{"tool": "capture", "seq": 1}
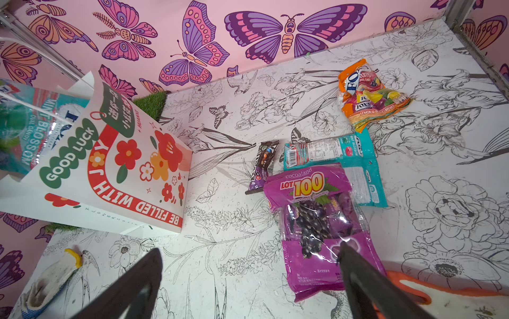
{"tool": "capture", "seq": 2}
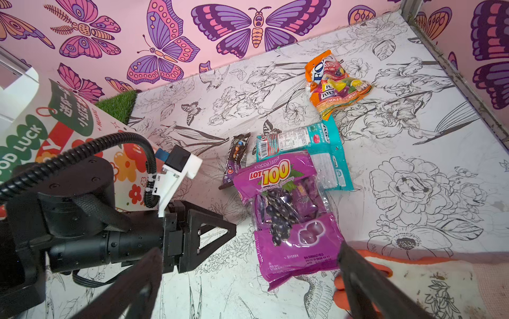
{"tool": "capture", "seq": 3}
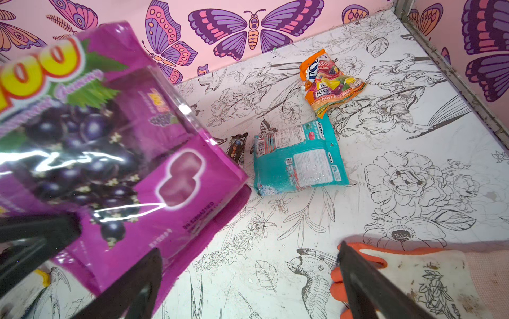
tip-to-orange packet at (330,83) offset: right 6.4 inches, then up 1.9 inches, then forward 13.0 inches
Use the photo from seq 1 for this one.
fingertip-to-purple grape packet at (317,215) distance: 7.1 inches
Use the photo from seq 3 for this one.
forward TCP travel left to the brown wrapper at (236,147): 11.6 inches
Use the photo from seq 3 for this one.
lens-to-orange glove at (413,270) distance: 8.9 inches
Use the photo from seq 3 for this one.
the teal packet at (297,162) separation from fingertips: 10.0 inches
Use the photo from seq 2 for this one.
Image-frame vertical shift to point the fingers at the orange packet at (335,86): up
